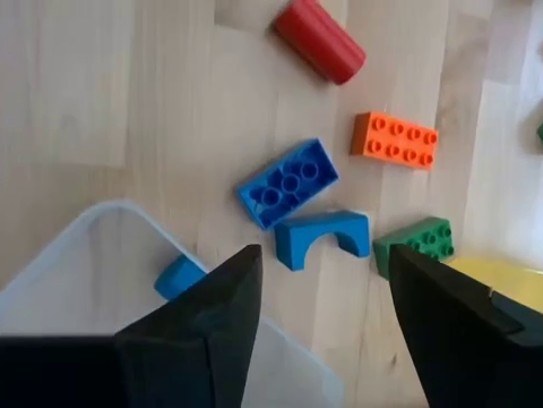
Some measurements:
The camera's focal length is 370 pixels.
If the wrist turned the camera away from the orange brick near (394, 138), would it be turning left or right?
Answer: left
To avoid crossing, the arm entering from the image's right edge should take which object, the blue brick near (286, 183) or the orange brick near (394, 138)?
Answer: the orange brick
